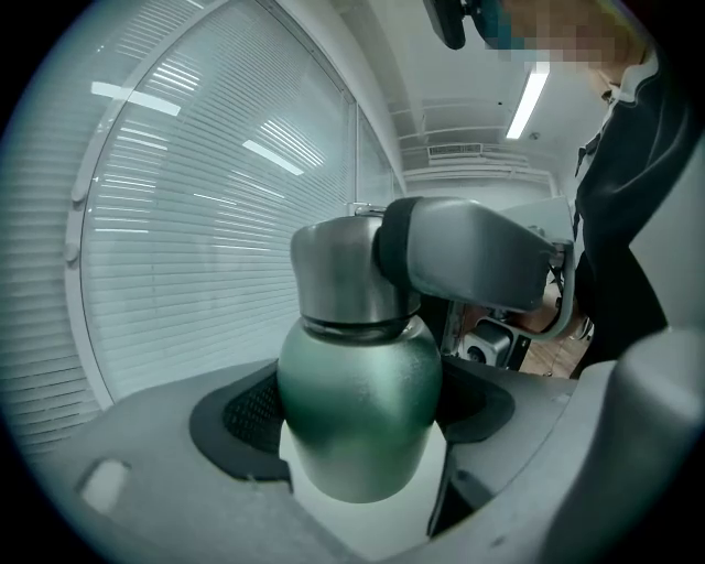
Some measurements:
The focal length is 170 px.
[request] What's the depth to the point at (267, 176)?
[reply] 453mm
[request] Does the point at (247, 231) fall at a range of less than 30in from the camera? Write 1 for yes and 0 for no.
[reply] 1
